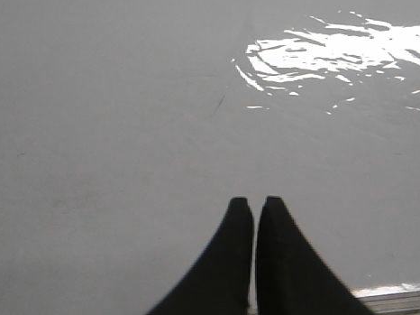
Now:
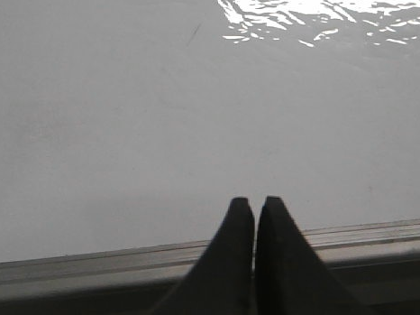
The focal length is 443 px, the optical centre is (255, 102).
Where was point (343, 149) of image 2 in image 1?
[365, 216]
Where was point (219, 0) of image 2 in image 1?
[241, 72]
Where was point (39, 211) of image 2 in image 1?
[72, 279]
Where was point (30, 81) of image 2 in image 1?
[68, 152]
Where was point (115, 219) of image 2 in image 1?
[144, 288]
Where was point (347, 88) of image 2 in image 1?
[366, 154]
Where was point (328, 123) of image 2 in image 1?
[349, 190]
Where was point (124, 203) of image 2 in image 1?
[153, 271]
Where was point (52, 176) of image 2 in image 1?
[86, 244]
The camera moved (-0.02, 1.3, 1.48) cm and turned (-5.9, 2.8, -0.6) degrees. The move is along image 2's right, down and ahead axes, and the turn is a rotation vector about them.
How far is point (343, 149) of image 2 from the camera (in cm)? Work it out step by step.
Match in image 1: (365, 216)
Lens distortion: small
Without the rotation = (365, 216) rotated by (5.9, -2.8, 0.6) degrees = (339, 168)
Disparity in y = 168 - 149 = 19 px
Pixels from centre = 168 - 102 = 66 px
Depth = (focal length * move down - pixels from centre * move ahead) / disparity = (443 * 1.3 - 66 * 1.48) / 19 = (575.9 - 97.68) / 19 = 478.22 / 19 = 25.2 cm
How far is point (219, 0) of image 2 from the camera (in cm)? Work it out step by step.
Match in image 1: (241, 72)
Lens distortion: small
Without the rotation = (241, 72) rotated by (5.9, -2.8, 0.6) degrees = (220, 25)
Disparity in y = 25 - 0 = 25 px
Pixels from centre = 25 - 102 = -77 px
Depth = (focal length * move down - pixels from centre * move ahead) / disparity = (443 * 1.3 - (-77) * 1.48) / 25 = (575.9 - (-113.96)) / 25 = 689.86 / 25 = 27.6 cm
